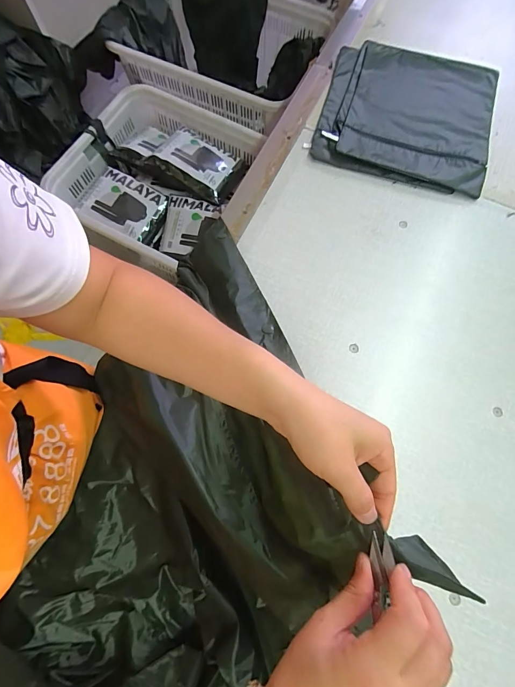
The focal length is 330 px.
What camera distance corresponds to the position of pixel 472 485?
1.474 feet

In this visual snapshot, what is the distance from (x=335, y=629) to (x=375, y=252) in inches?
19.24

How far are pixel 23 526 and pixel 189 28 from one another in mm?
2008

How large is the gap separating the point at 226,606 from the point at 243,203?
1.832 ft

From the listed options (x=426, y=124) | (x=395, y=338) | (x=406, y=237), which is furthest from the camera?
(x=426, y=124)

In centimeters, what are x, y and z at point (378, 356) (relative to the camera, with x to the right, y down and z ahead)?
(18.2, 1.8, 49.8)

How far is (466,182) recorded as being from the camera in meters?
0.586

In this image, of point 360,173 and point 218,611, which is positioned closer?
point 218,611

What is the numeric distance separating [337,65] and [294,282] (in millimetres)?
498

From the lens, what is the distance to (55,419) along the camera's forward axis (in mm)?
367

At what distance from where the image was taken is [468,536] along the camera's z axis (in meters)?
0.431

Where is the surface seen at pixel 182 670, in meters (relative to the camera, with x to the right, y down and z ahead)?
(-0.082, 0.358, 0.373)

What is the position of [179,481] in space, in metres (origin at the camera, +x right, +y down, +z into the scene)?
(-0.084, 0.148, 0.363)

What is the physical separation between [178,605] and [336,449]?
1.068 ft

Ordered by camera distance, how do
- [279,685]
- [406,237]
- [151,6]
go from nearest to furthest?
[279,685]
[406,237]
[151,6]

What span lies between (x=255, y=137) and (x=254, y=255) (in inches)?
33.27

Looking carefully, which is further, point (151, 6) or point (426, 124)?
point (151, 6)

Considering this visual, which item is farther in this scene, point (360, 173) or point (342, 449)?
point (360, 173)

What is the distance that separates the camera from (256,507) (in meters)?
0.342

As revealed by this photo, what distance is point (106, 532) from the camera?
411 mm

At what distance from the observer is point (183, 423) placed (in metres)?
0.356

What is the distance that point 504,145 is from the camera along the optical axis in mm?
635

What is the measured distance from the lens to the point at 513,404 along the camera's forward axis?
0.481 metres
